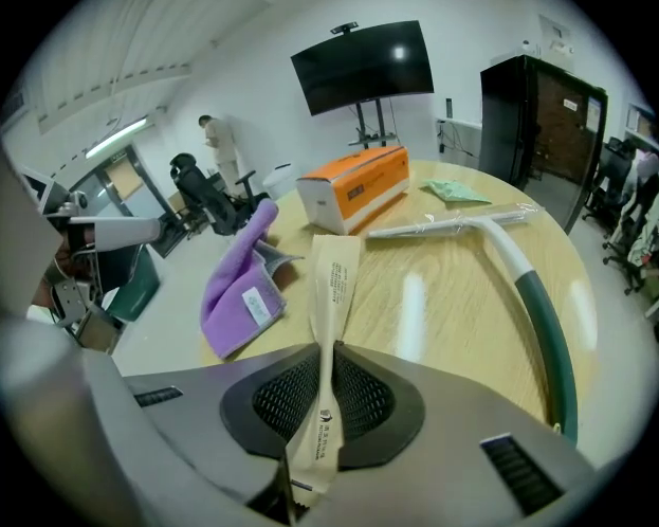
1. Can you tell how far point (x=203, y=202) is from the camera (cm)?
Approximately 131.3 centimeters.
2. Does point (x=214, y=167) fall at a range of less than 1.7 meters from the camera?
No
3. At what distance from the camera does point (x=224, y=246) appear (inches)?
Estimated at 91.8 inches.
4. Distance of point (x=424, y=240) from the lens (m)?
Its depth is about 0.190 meters.
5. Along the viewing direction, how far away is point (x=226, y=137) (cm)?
The camera is 246.0 centimeters from point (x=226, y=137).
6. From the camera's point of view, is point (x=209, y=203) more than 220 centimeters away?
No
